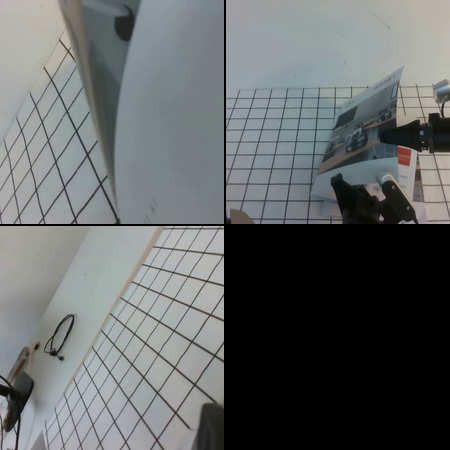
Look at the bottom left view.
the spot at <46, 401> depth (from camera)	0.75 m
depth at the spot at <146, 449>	0.38 m
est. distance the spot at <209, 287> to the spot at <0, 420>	0.78 m
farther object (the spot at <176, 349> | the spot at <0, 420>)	the spot at <0, 420>
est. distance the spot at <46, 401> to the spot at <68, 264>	0.71 m
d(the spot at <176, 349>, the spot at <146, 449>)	0.13 m
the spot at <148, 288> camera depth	0.57 m
